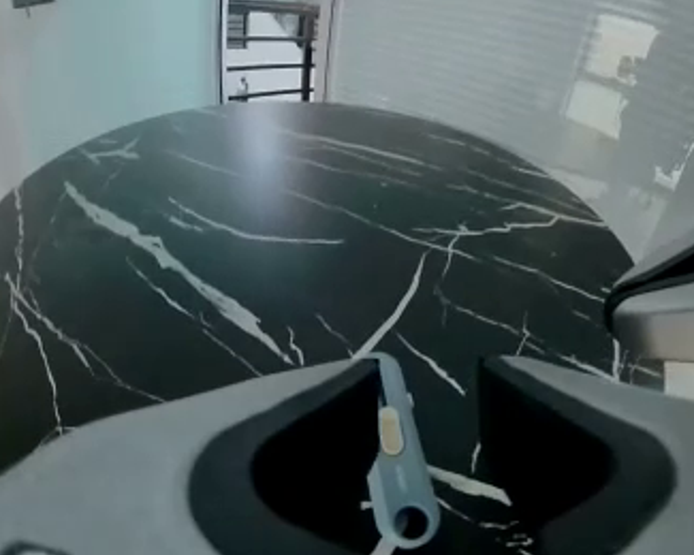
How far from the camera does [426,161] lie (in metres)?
0.451

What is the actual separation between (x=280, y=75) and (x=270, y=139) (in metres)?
1.875

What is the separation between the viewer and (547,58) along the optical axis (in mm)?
412

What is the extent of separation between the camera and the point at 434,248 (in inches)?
11.80

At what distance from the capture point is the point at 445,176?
1.370 feet

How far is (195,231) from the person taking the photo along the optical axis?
30.5 centimetres

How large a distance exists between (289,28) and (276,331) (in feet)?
7.465

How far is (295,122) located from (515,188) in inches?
15.45

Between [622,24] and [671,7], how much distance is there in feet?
0.292

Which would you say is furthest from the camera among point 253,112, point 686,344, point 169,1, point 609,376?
point 169,1

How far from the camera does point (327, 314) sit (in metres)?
0.241

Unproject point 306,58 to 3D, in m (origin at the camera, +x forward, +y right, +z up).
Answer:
(1.930, -0.348, 1.460)

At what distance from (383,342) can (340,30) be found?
878 millimetres

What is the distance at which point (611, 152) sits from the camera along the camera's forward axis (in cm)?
40.5

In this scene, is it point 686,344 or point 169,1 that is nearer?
point 686,344

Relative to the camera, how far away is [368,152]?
0.461m

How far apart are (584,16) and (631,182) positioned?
313 mm

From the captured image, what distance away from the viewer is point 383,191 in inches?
14.80

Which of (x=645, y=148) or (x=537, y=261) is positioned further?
(x=645, y=148)

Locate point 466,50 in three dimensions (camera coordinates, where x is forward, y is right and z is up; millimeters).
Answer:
(517, 224, 460)

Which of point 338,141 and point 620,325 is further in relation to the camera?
point 338,141

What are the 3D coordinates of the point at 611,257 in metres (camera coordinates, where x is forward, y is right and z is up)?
(0.290, 0.297, 0.011)

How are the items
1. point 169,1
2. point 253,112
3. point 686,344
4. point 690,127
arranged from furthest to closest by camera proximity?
point 169,1 → point 253,112 → point 690,127 → point 686,344
